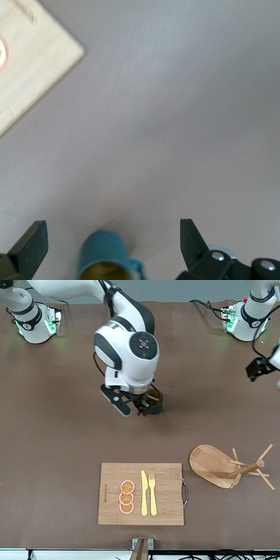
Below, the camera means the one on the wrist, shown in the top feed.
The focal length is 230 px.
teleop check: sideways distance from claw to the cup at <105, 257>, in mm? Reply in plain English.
To line the gripper up with the cup at <105, 257>, it needs to move 18 mm left.
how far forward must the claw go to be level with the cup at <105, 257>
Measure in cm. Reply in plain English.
The remaining forward travel before the fingers are even with the cup at <105, 257> is 11.9 cm.
